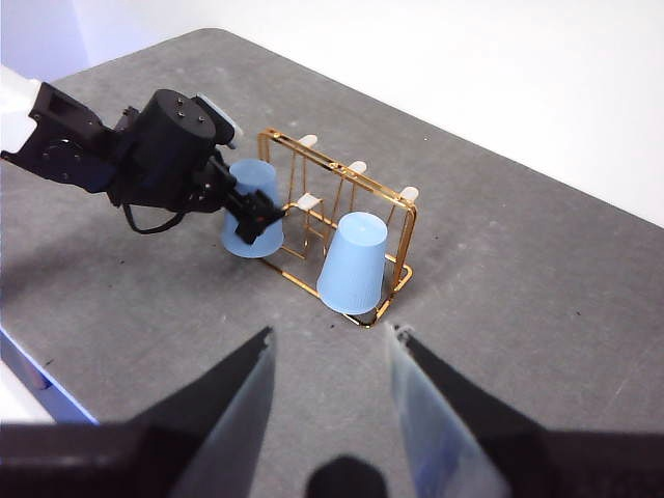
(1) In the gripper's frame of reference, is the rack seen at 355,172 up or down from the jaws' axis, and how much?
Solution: Down by 45 mm.
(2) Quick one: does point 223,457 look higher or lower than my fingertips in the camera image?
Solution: Lower.
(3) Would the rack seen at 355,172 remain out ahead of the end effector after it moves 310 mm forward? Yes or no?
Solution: Yes.
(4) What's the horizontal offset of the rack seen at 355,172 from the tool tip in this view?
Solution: Right by 19 mm.
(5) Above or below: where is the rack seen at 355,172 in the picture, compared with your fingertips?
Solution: Above.
